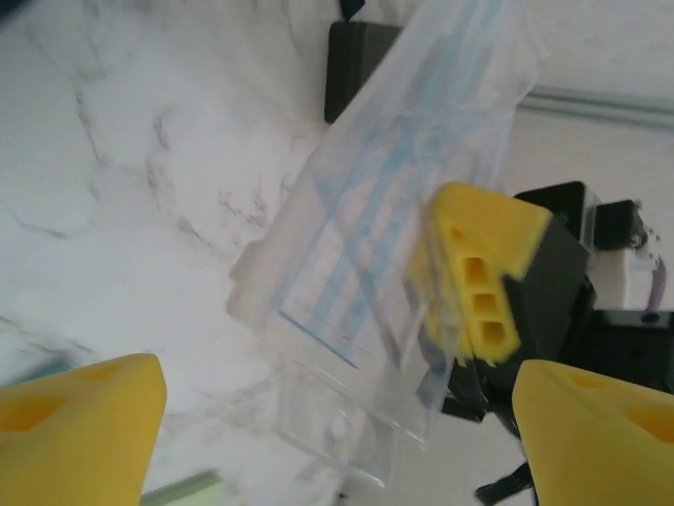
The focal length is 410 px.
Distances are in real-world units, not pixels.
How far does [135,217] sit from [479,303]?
0.508 feet

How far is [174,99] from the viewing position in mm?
188

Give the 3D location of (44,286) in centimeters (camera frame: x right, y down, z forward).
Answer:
(-11.8, 1.4, 16.5)

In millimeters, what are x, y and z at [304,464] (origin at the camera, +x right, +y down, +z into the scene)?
(-35, 246, 473)

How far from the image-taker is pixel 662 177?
1.892ft

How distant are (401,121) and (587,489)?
10.8 centimetres

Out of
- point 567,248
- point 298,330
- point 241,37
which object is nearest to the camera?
point 298,330

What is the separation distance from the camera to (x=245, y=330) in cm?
29.2

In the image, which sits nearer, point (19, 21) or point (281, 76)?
point (19, 21)

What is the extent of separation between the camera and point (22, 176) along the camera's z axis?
14.6cm

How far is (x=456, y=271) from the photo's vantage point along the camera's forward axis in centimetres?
14.4

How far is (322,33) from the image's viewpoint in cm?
26.1

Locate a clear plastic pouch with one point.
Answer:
(369,263)

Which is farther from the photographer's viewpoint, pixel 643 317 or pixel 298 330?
pixel 643 317

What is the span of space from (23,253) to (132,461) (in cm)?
11.4

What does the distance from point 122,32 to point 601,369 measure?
22.1cm

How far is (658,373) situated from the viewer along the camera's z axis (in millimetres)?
134

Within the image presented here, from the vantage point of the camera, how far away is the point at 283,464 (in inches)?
16.63
